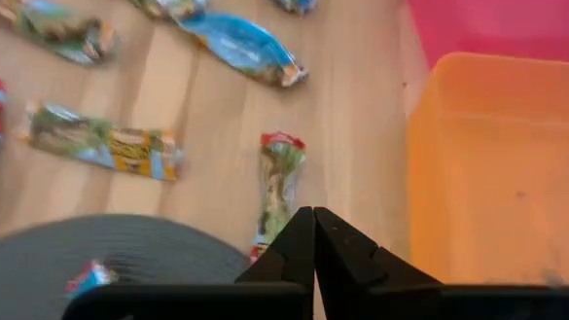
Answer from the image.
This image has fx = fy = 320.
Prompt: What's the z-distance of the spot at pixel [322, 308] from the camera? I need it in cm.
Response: 21.8

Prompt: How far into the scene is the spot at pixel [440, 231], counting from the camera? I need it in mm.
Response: 204

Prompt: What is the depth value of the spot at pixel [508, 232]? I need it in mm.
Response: 239

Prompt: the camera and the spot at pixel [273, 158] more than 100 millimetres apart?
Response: Yes

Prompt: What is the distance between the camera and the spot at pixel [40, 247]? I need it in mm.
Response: 226

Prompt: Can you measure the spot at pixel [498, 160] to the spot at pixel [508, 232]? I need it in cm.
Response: 5.8

